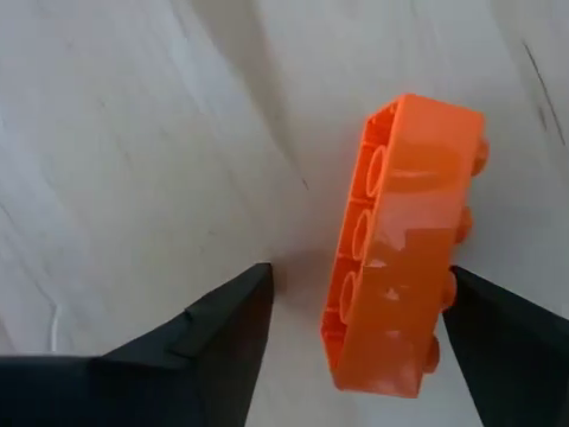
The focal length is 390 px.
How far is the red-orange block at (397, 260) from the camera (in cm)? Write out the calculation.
Real span ≈ 6.1 cm
Edge pixels: (367, 392), (435, 101)
Span in pixels = sqrt((435 - 367)^2 + (392 - 101)^2) = 299 px
Distance = focal length * real span / span in pixels = 390 * 6.1 / 299 = 8.0 cm
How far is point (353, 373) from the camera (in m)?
0.078
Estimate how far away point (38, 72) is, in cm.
9.8
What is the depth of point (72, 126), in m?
0.100
